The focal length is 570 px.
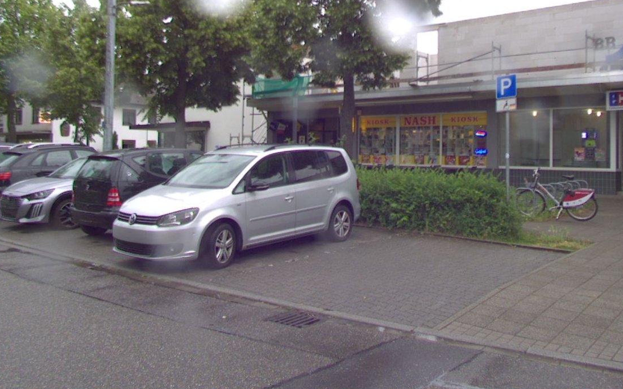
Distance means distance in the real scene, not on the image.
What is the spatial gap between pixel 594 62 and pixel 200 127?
24886 mm

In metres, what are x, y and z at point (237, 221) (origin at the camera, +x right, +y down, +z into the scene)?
(-1.01, 0.36, 7.90)

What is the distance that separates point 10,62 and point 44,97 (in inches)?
245

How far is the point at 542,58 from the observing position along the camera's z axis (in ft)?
62.6

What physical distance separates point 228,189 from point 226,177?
1880 millimetres

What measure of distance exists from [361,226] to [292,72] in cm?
813

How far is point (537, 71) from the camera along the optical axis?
18.4 m

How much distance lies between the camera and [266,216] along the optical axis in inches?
324

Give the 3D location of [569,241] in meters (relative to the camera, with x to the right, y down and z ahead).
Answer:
(4.38, 0.77, 9.67)

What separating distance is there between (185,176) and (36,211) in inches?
150

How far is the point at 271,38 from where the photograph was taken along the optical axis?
1584 cm

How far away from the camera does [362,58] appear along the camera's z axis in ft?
49.9

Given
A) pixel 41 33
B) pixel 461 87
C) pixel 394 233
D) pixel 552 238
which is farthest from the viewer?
pixel 41 33

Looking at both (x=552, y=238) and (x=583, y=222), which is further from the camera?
(x=583, y=222)

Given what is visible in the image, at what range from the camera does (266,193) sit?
27.0 feet

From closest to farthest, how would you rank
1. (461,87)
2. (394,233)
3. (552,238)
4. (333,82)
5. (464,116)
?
(552,238), (394,233), (333,82), (461,87), (464,116)

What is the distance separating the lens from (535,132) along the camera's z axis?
2000 centimetres

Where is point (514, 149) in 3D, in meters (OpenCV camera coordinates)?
(7.90, -1.69, 21.90)

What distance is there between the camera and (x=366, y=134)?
24.8m

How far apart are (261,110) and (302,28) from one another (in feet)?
40.0

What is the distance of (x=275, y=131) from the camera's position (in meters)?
28.3

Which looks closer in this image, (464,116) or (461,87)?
(461,87)

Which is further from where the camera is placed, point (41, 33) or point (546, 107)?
point (41, 33)
